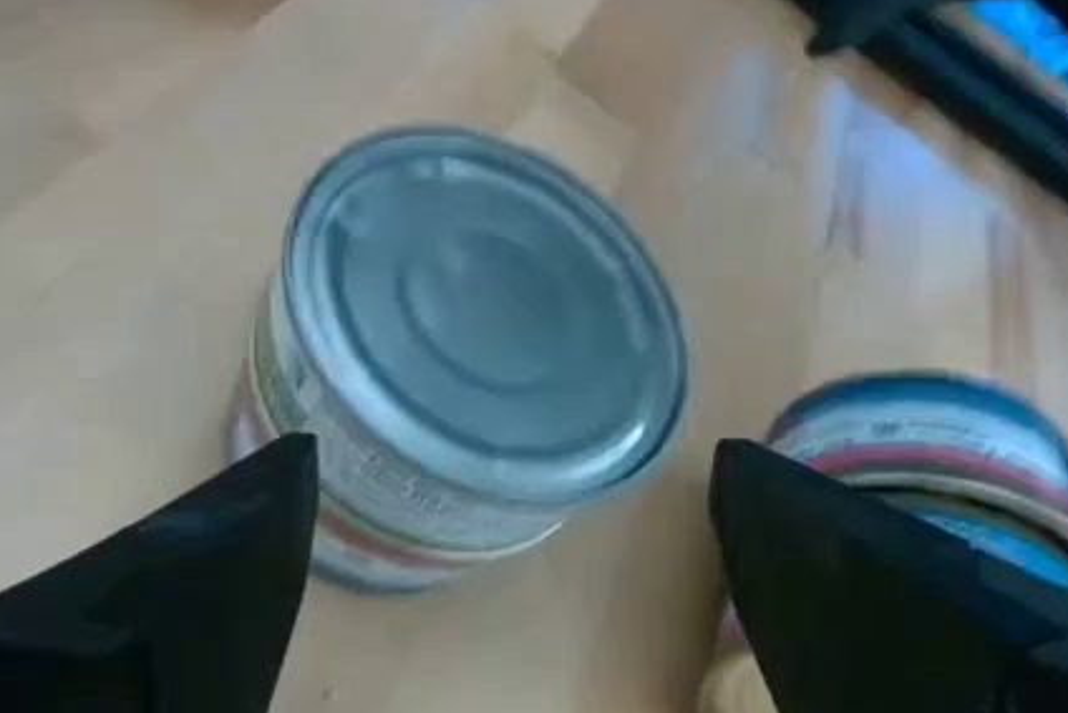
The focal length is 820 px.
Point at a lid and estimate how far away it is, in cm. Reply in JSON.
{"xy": [484, 316], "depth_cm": 15.5}
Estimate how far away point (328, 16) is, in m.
0.307
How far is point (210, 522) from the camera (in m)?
0.078
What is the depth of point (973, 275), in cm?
41.4
